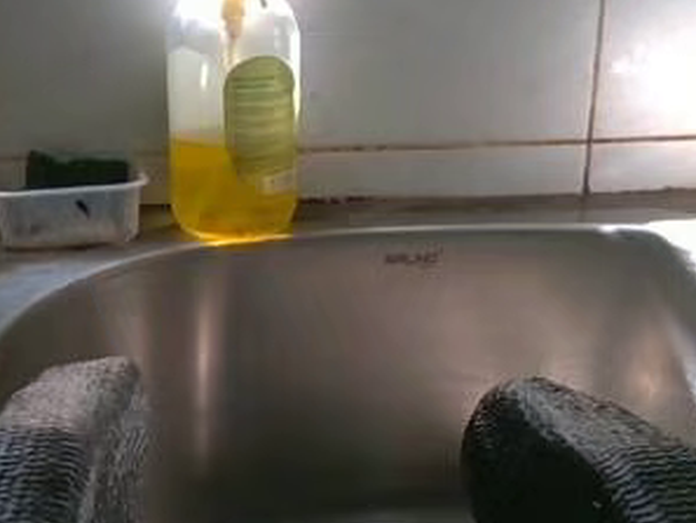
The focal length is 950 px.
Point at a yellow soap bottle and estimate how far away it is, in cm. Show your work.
Position in the image: (233, 34)
Opposite edges: (167, 53), (298, 53)
Apparent size = 298 − 167 = 131 px
Real size ≈ 6.9 cm
Distance from the camera = focal length × real size ÷ apparent size = 950 × 6.9 ÷ 131 = 50.0 cm
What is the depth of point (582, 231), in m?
0.526
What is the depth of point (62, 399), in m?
0.083
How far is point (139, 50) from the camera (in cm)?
54.1
